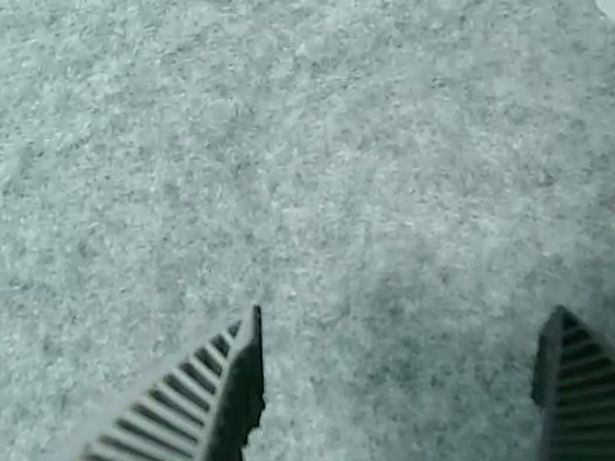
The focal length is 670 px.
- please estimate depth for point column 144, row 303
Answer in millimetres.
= 171
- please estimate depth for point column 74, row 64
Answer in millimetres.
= 195
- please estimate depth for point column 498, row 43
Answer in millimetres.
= 164
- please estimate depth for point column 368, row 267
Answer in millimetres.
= 158
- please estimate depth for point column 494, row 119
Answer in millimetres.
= 159
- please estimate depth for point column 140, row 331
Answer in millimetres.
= 169
